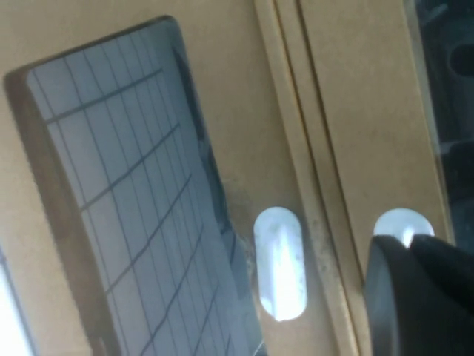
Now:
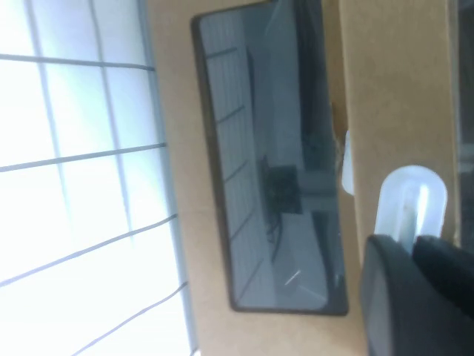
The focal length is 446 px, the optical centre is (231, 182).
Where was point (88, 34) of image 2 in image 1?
out of view
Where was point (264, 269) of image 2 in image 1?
out of view
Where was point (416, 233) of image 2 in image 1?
moved
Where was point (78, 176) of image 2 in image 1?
out of view
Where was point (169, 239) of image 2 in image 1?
out of view
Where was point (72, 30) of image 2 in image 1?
out of view
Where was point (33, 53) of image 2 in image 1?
out of view
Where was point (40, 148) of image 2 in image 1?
out of view
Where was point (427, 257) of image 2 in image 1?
on the gripper
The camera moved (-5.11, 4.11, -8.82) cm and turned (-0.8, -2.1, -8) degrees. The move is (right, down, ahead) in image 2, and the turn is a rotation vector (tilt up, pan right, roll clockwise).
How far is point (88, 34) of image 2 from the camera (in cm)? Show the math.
Match in image 1: out of view, so can't triangulate
Depth ≈ 24.6 cm
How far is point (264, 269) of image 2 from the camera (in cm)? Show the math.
Match in image 1: out of view, so can't triangulate
Depth ≈ 27.4 cm
